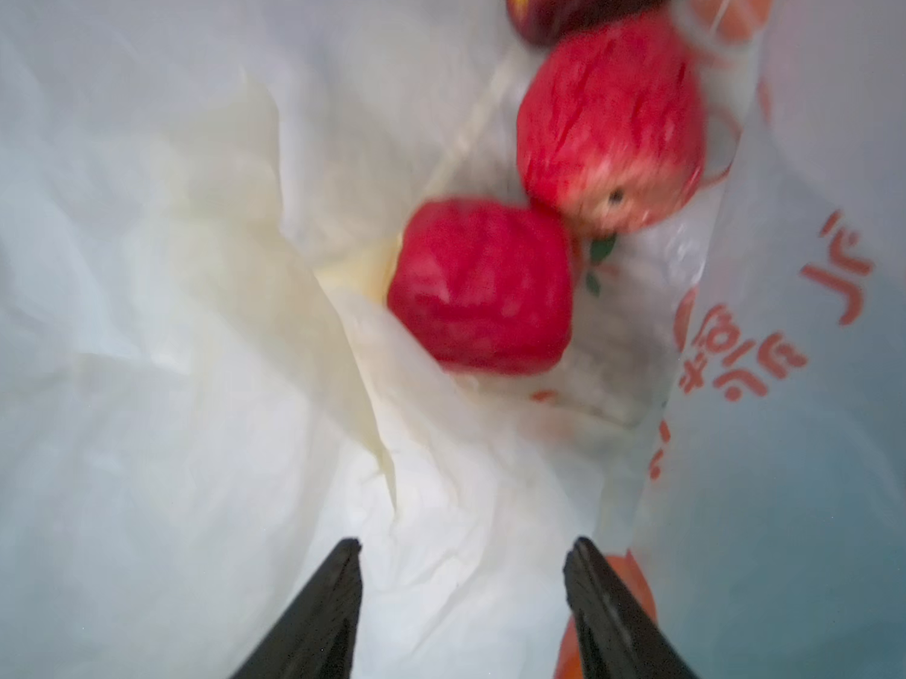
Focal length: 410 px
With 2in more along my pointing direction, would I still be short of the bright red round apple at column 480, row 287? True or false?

true

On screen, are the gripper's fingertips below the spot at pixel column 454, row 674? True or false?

false

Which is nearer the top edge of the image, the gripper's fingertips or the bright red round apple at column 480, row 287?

the bright red round apple at column 480, row 287

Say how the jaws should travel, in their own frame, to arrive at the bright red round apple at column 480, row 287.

right by 0.2in; up by 1.7in; forward by 2.6in

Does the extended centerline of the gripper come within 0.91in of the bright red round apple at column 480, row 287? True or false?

false

